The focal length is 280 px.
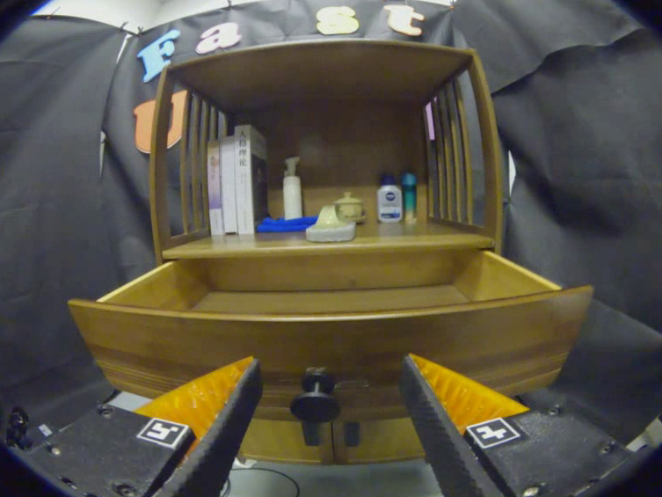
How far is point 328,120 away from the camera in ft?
2.224

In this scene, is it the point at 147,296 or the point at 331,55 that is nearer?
the point at 147,296

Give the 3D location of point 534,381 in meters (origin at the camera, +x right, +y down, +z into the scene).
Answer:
(0.193, 0.145, 0.186)

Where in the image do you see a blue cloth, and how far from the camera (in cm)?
[284, 225], 59.3 cm

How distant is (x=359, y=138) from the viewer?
27.07 inches

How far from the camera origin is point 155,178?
0.373 meters

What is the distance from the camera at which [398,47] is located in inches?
13.61

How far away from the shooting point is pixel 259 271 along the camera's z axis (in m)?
0.486

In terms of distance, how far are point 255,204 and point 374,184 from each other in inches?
12.18

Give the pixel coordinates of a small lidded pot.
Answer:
(349, 208)

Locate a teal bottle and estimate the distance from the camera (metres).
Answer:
[410, 196], 0.694 metres

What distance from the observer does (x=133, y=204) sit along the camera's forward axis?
97.0cm

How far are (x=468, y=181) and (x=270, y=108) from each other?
0.534 metres

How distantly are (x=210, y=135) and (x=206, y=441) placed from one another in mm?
663

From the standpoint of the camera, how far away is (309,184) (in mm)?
716

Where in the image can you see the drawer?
(328, 339)

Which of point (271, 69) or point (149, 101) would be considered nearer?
point (271, 69)

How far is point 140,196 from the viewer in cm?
95.7

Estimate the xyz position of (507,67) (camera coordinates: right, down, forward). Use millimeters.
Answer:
(639, -762, 650)

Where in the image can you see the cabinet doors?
(337,440)

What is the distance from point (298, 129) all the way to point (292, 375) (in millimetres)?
687

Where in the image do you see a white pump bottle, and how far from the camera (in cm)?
(292,189), 67.4 cm

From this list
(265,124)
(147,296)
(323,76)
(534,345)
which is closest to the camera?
(534,345)
